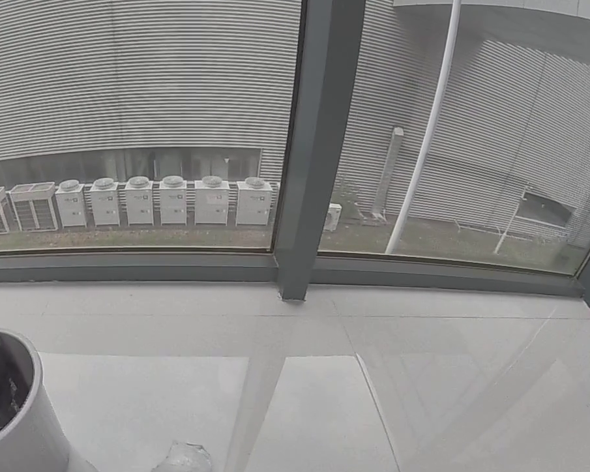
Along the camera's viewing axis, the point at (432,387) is 73.1 cm out.
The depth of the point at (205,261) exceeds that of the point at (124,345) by 23.7 cm.
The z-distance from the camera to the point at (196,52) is 70.5 cm.
